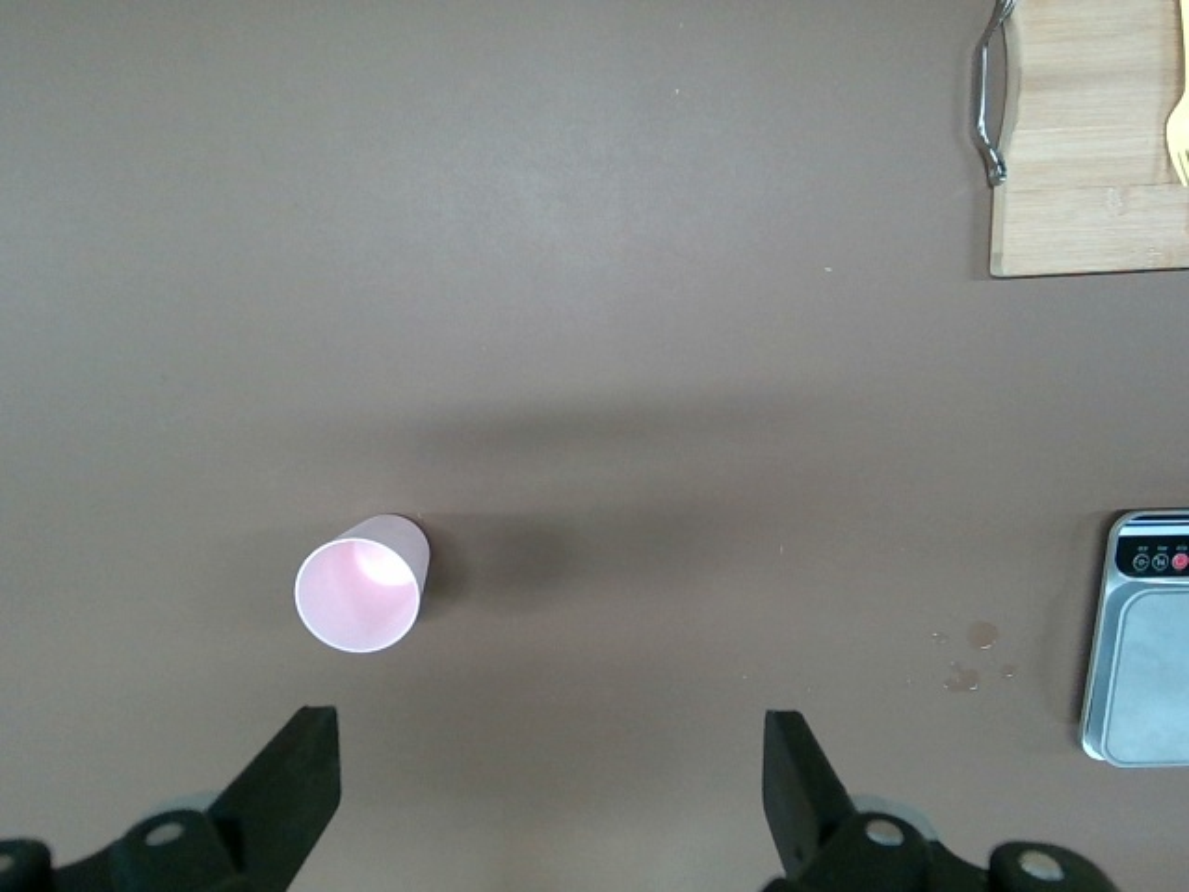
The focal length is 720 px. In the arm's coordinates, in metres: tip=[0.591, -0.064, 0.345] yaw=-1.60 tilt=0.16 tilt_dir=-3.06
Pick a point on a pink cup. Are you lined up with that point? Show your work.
Pink cup: pixel (357, 590)
Where the gripper would land: (576, 419)
Gap right in the picture ≈ -0.153 m
Gap up in the picture ≈ -0.110 m
Picture right, in the arm's axes = (cos(yaw), sin(yaw)) = (cos(-1.60), sin(-1.60)) = (-0.029, -1.000)
Picture up, in the arm's axes = (-sin(yaw), cos(yaw)) = (1.000, -0.029)
Move = gap right · picture right + gap up · picture up = -0.153 · (-0.029, -1.000) + (-0.110) · (1.000, -0.029) = (-0.106, 0.156) m
Target = tip + move = (0.591, -0.064) + (-0.106, 0.156) = (0.485, 0.092) m
Distance to move = √((-0.106)² + 0.156²) = 0.189 m
Lined up (within 0.02 m)? 0.189 ≥ 0.02, so no
